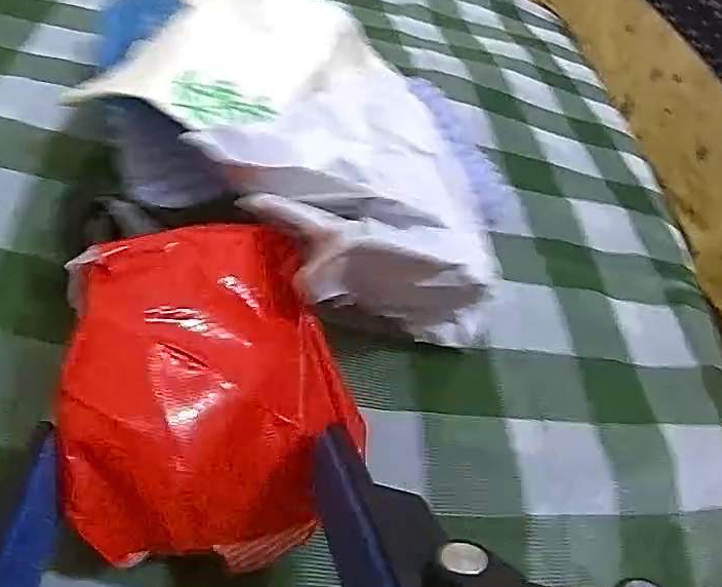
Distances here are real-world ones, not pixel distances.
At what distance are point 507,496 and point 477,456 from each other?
0.045ft

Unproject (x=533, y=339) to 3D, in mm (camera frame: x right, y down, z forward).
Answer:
(58, 15, 203)

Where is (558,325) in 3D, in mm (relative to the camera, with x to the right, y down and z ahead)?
(69, 11, 211)

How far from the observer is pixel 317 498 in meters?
0.11

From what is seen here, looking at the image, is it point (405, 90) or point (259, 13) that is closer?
point (259, 13)

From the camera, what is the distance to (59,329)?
5.71 inches

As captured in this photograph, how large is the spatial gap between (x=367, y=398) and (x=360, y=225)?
0.05 metres

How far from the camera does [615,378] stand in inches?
7.98

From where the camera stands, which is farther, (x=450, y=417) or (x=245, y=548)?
(x=450, y=417)

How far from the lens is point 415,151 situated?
0.19m

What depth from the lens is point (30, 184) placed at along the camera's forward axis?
6.73 inches

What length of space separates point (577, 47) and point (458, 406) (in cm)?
36.8

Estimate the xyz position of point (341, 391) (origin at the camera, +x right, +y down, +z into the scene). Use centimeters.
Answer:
(-0.4, 2.1, 13.4)

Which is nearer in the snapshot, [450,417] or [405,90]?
[450,417]

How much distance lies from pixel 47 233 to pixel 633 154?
0.30 meters

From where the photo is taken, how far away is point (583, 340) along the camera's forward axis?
210 millimetres

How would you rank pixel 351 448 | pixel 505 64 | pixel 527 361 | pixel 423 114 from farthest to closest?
pixel 505 64 → pixel 423 114 → pixel 527 361 → pixel 351 448

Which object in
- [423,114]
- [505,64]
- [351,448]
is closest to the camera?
[351,448]

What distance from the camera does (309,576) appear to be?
0.13m

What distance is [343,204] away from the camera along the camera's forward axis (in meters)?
0.15

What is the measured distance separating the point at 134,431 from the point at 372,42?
27.5 centimetres

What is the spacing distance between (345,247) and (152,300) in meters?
0.05

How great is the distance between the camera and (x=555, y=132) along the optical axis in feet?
1.03
